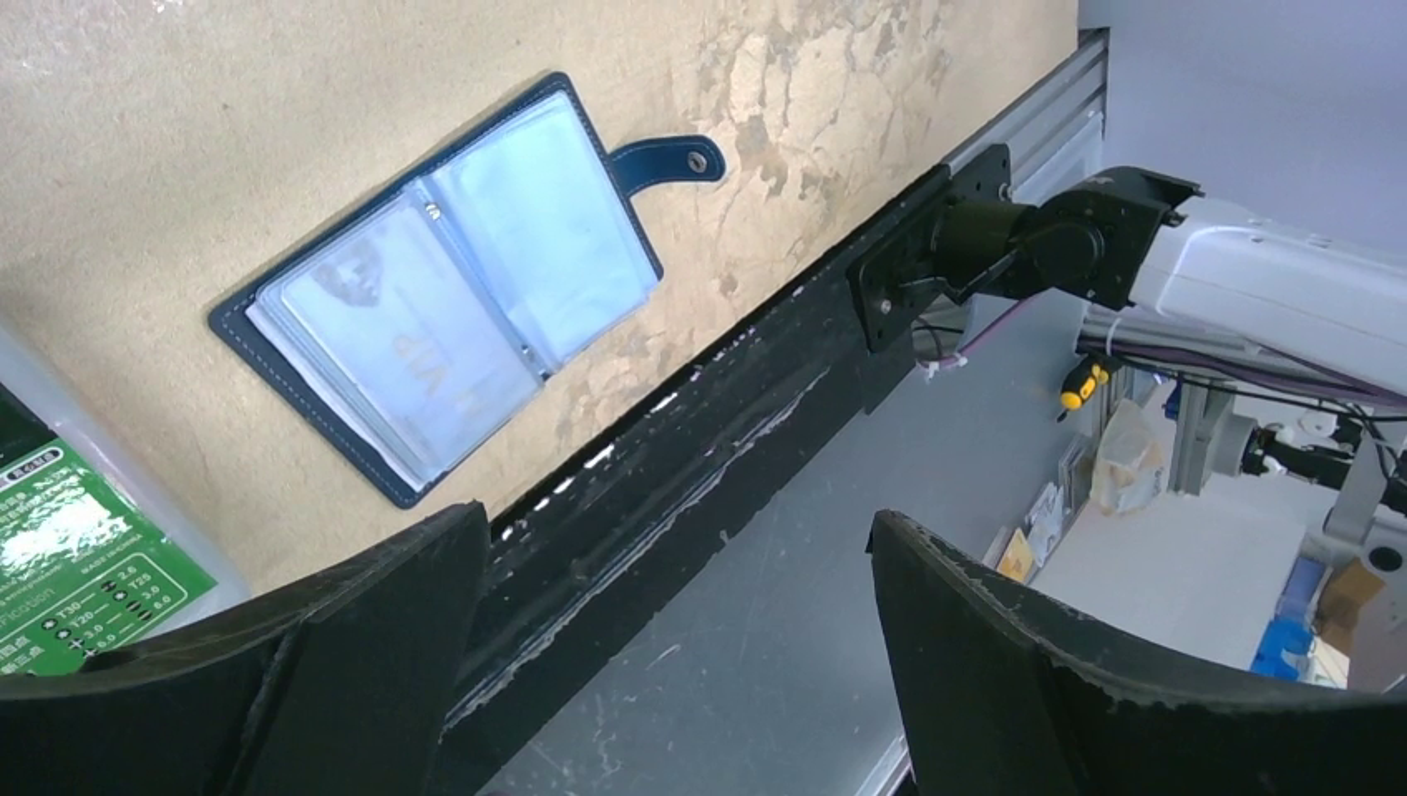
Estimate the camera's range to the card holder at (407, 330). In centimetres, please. Roughly 26.2 cm.
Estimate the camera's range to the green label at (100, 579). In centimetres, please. Roughly 18.8 cm.
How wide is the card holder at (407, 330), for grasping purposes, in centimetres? That'd be about 9.7 cm.
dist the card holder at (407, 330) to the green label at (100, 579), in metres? My estimate is 0.116 m.
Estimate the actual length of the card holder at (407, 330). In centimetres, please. 15.3 cm end to end.
